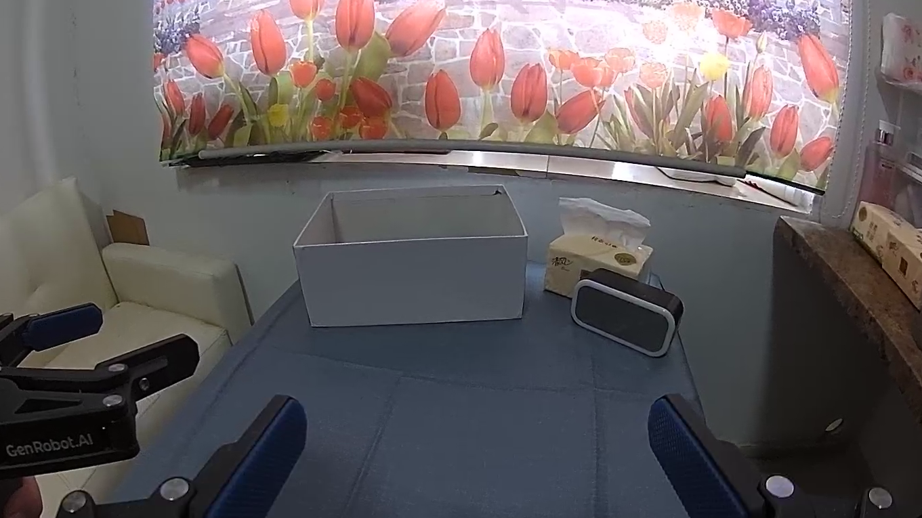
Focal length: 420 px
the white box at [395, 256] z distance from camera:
48.0 cm
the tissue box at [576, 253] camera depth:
54.8 cm
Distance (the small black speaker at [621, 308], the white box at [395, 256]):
27.5 cm
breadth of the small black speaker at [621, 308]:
7.8 cm
